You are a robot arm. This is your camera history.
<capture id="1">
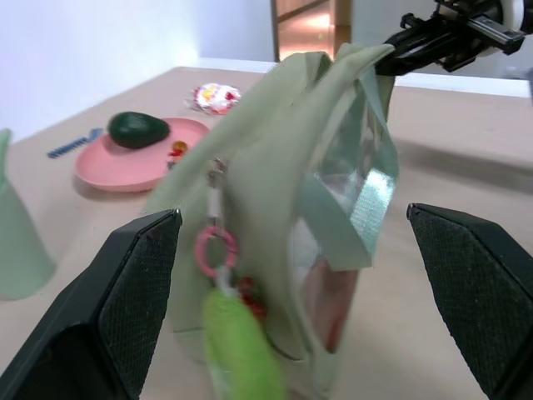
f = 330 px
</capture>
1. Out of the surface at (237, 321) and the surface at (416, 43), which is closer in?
The surface at (237, 321).
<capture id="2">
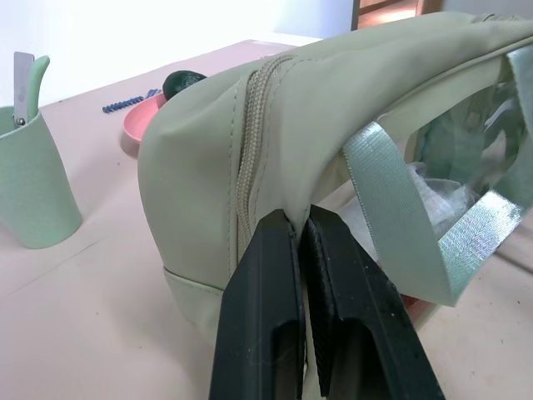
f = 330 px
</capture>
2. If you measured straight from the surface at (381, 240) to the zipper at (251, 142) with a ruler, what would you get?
5.7 cm.
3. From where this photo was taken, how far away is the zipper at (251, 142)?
10.7 cm.
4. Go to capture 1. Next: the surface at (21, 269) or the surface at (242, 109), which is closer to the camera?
The surface at (242, 109).
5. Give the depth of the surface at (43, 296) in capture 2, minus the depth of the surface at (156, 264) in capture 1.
15.6 cm.
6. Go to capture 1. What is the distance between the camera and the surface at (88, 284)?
6.3 cm.
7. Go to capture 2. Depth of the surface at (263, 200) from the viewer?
11.0 cm.
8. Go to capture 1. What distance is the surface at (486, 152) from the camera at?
42.2 cm.
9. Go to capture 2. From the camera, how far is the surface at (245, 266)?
7.0 cm.
